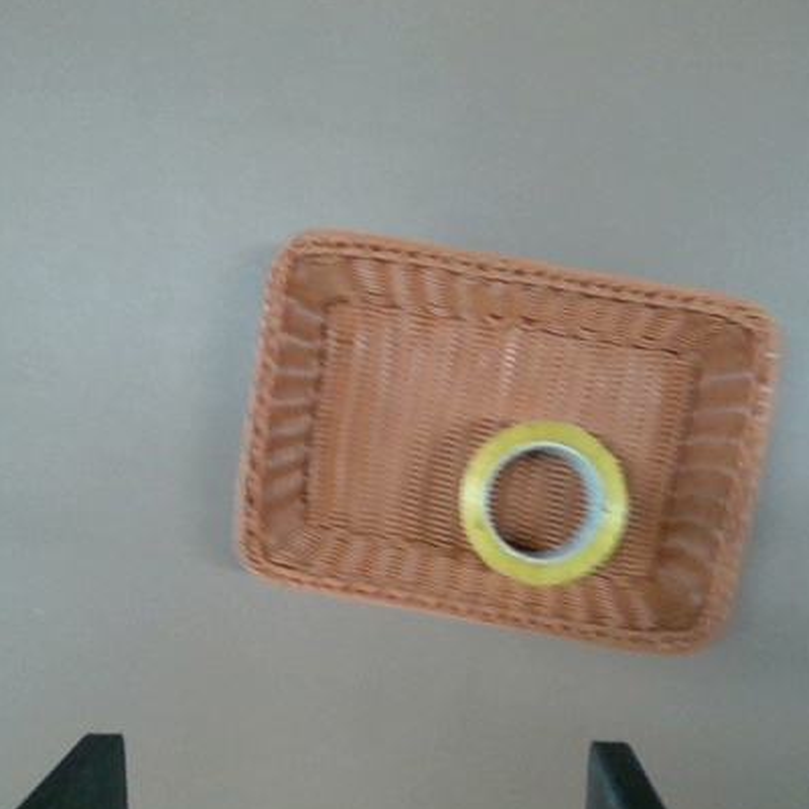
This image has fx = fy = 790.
**Question:** How long does the brown wicker basket measure from end to end? Give it in centimetres.
**Answer:** 34.6 cm

**Question:** What depth would a depth sensor at the camera report for the brown wicker basket? Give it in centimetres.
**Answer:** 58.7 cm

**Question:** How wide is the tape from the gripper's point of view? Give it in centimetres.
**Answer:** 11.4 cm

**Question:** Let's figure out how wide the brown wicker basket is. Give it in centimetres.
**Answer:** 24.4 cm

**Question:** Distance between the brown wicker basket at (404, 351) and the tape at (560, 564) please
Give it in centimetres.
**Answer:** 19.3 cm

**Question:** Camera distance of the tape? Give it in centimetres.
**Answer:** 54.6 cm

